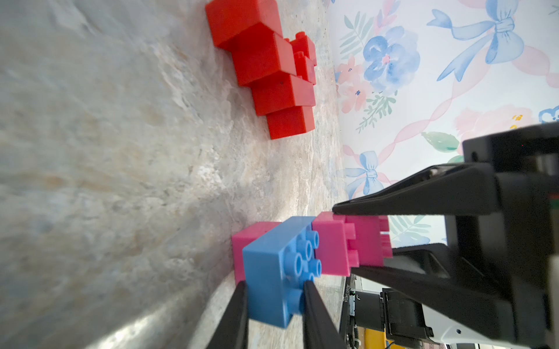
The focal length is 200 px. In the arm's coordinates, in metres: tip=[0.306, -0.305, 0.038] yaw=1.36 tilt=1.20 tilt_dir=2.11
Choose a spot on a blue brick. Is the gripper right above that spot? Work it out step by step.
Blue brick: pixel (272, 262)
Where the gripper would land: (275, 288)
Error right in the image ~ -0.016 m
Error up in the image ~ 0.014 m
Image right, in the arm's axes = (cos(yaw), sin(yaw)) = (cos(1.36), sin(1.36)) = (0.209, 0.978)
Image up, in the arm's axes = (-sin(yaw), cos(yaw)) = (-0.978, 0.209)
Move = error right * image right + error up * image up = -0.016 * (0.209, 0.978) + 0.014 * (-0.978, 0.209) = (-0.017, -0.013) m
Goal = tip + move = (0.306, -0.305) + (-0.017, -0.013) = (0.289, -0.318) m
Length of the move = sqrt((-0.017)**2 + (-0.013)**2) = 0.021 m
Lined up (within 0.02 m)? 0.021 >= 0.02, so no
